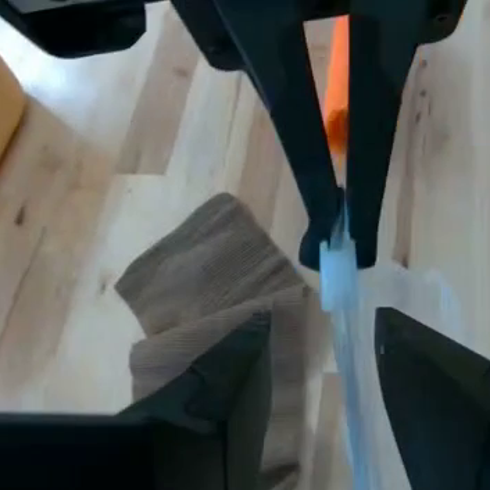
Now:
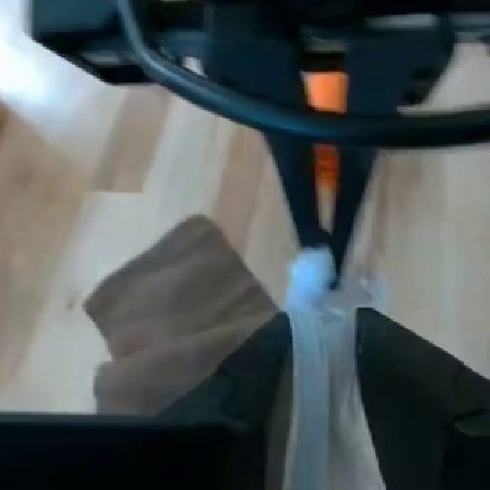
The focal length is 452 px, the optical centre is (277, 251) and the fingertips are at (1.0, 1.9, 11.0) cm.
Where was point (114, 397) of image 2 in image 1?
[147, 374]
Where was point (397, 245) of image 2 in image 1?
[425, 210]
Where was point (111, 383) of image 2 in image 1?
[143, 361]
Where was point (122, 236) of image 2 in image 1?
[150, 218]
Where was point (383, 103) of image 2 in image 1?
[399, 49]
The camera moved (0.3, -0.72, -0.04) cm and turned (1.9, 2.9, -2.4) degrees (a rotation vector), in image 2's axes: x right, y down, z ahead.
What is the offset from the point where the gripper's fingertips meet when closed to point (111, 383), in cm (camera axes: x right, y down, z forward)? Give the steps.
In image 1: (143, 361)
Lens distortion: small, but the point shifts too little to triangulate reliably
Estimated depth ≈ 25.0 cm
Right of the camera ≈ -9.3 cm
Down from the camera ≈ 7.4 cm
Offset = (right, down, depth) − fingertips = (-9.3, 7.4, 25.0) − (1.0, 1.9, 11.0) = (-10.3, 5.5, 14.0) cm
Between the fingers? no
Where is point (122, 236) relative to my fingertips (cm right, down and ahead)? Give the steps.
In image 1: (150, 218)
Lens distortion: small
Corrected for the turn = (150, 218) rotated by (-1.9, -2.9, 2.4) degrees = (126, 227)
Parallax in y = 227 − 236 = -9 px, too small to triangulate
Estimated depth ≈ 31.3 cm
Right of the camera = (x − centre x) × depth ÷ focal length = (122 − 277) × 31.3 ÷ 452 = -10.7 cm
Down from the camera = (y − centre y) × depth ÷ focal length = (236 − 251) × 31.3 ÷ 452 = -1.0 cm
Offset = (right, down, depth) − fingertips = (-10.7, -1.0, 31.3) − (1.0, 1.9, 11.0) = (-11.7, -2.9, 20.3) cm
Between the fingers? no
